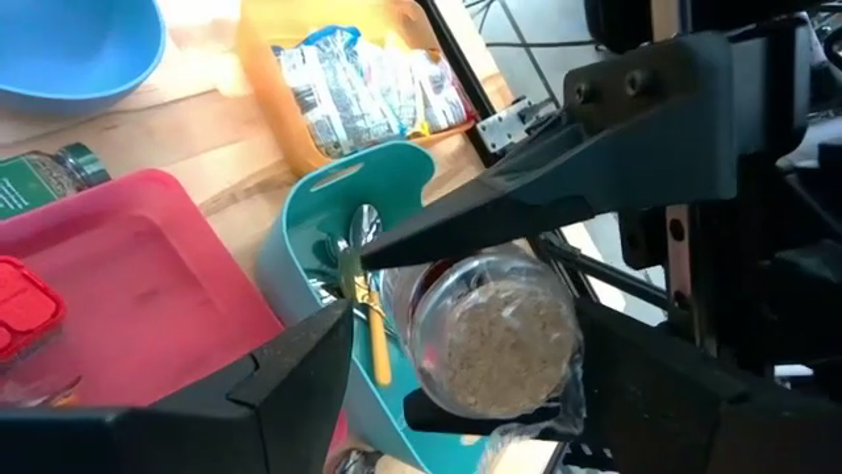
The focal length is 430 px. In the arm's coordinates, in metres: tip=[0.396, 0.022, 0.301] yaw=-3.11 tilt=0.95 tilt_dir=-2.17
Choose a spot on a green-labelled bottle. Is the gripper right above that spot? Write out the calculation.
Green-labelled bottle: at (40, 178)
Spot straight below the gripper: (464, 315)
Error right in the picture ≈ -0.119 m
Error up in the picture ≈ 0.117 m
Picture right, in the arm's axes = (cos(yaw), sin(yaw)) = (cos(-3.11), sin(-3.11)) = (-1.000, -0.032)
Picture up, in the arm's axes = (-sin(yaw), cos(yaw)) = (0.032, -1.000)
Move = error right × picture right + error up × picture up = -0.119 × (-1.000, -0.032) + 0.117 × (0.032, -1.000) = (0.123, -0.113) m
Goal = tip + move = (0.396, 0.022) + (0.123, -0.113) = (0.519, -0.091) m
Length of the move = √(0.123² + (-0.113)²) = 0.167 m
Lined up (within 0.02 m)? 0.167 ≥ 0.02, so no
